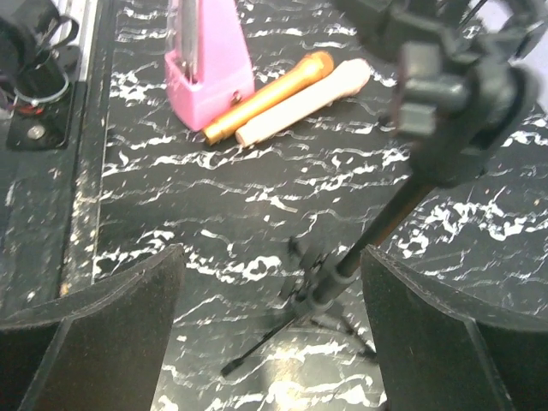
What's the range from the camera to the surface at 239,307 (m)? 0.356 m
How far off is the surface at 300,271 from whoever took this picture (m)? 0.383 m
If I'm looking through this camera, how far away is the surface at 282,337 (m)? 0.346 m
